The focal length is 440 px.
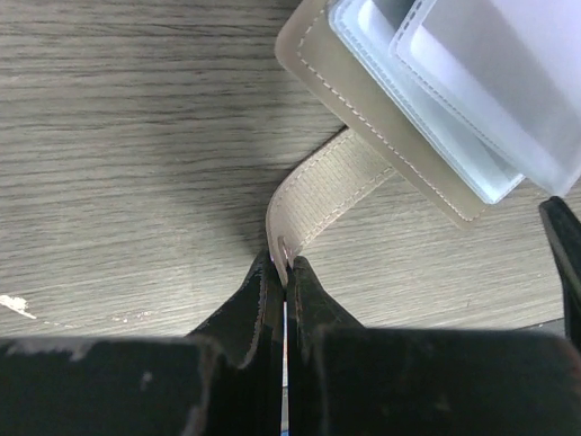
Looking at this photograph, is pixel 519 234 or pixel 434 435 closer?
pixel 434 435

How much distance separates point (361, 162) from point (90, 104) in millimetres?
74

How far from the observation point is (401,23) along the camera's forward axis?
0.09 meters

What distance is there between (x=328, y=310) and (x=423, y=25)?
61 millimetres

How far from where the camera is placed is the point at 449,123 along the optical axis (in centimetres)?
11.6

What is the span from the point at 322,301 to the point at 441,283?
125mm

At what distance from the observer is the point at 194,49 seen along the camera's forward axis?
9.6 cm

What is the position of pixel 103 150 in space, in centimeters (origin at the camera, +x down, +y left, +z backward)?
(-1.6, 4.5, -10.6)

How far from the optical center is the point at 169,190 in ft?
0.40

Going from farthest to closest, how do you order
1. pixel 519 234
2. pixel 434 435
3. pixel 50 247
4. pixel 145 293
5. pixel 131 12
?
pixel 519 234 → pixel 145 293 → pixel 50 247 → pixel 131 12 → pixel 434 435

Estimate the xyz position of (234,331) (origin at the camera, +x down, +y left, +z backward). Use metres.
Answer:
(0.021, 0.010, -0.082)

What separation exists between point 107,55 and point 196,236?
0.197 feet

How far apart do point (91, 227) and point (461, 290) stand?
171 mm

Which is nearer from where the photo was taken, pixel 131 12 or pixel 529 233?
pixel 131 12

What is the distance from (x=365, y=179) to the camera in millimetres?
136

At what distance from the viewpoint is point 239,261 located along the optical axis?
0.493ft

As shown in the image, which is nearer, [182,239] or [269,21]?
[269,21]

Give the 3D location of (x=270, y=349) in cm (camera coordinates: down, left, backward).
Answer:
(2.2, 0.3, -7.6)

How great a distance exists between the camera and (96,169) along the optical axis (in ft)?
0.36

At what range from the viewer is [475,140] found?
0.12 m

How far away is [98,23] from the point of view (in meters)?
0.09

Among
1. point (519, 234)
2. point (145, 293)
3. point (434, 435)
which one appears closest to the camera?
point (434, 435)

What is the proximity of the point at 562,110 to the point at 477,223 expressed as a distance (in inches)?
2.61
